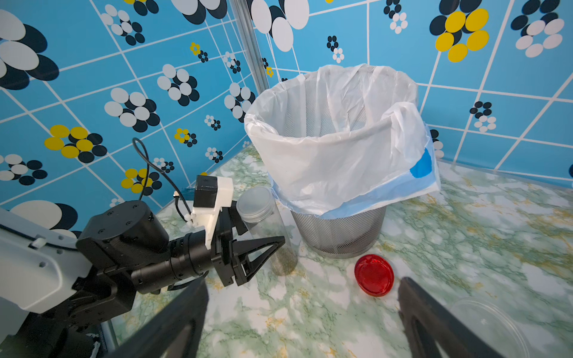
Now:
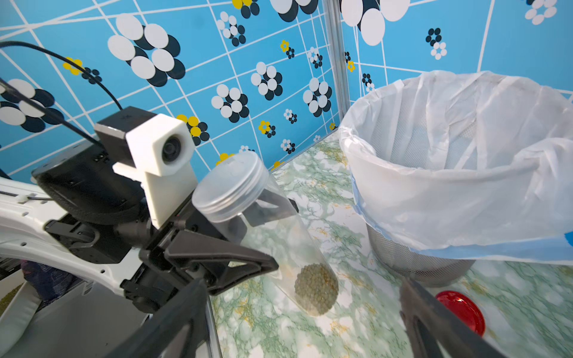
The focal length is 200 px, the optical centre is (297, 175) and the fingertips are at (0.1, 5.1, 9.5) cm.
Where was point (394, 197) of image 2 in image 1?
[295, 169]
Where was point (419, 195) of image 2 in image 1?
[313, 162]
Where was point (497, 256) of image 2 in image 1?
[378, 203]
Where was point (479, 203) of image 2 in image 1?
[360, 162]
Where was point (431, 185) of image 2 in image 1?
[319, 150]
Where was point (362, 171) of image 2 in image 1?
[266, 152]
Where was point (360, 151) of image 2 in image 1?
[260, 131]
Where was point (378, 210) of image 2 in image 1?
[288, 188]
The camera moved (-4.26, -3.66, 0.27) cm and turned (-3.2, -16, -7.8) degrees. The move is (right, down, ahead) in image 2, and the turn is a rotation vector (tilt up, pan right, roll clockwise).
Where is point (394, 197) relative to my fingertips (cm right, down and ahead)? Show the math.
In image 1: (295, 169)
Lens distortion: small
Corrected for the turn = (295, 169) rotated by (3.2, 16, 7.8) degrees = (354, 161)
Parallax in x = 354 − 394 = -40 px
Pixels from centre = 354 − 297 = 57 px
Depth = (focal length × move right − pixels from centre × move ahead) / parallax = (200 × (-4.26) − 57 × 0.27) / (-40) = (-852 − 15.39) / (-40) = -867.39 / (-40) = 21.7 cm
Right of the camera = (x − centre x) × depth / focal length = (394 − 297) × 21.7 / 200 = 10.5 cm
Down from the camera = (y − centre y) × depth / focal length = (197 − 175) × 21.7 / 200 = 2.4 cm
From the fingertips = (right, down, depth) − fingertips = (10.5, 2.4, 21.7) − (0.1, 5.1, 9.5) = (10.4, -2.7, 12.2) cm
Between the fingers? no
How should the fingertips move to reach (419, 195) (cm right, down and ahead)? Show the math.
In image 1: (313, 162)
Lens distortion: small
Corrected for the turn = (313, 162) rotated by (3.2, 16, 7.8) degrees = (375, 156)
Parallax in x = 375 − 419 = -44 px
Pixels from centre = 375 − 297 = 78 px
Depth = (focal length × move right − pixels from centre × move ahead) / parallax = (200 × (-4.26) − 78 × 0.27) / (-44) = (-852 − 21.06) / (-44) = -873.06 / (-44) = 19.8 cm
Right of the camera = (x − centre x) × depth / focal length = (419 − 297) × 19.8 / 200 = 12.1 cm
Down from the camera = (y − centre y) × depth / focal length = (195 − 175) × 19.8 / 200 = 2.0 cm
From the fingertips = (right, down, depth) − fingertips = (12.1, 2.0, 19.8) − (0.1, 5.1, 9.5) = (12.0, -3.1, 10.3) cm
Between the fingers? no
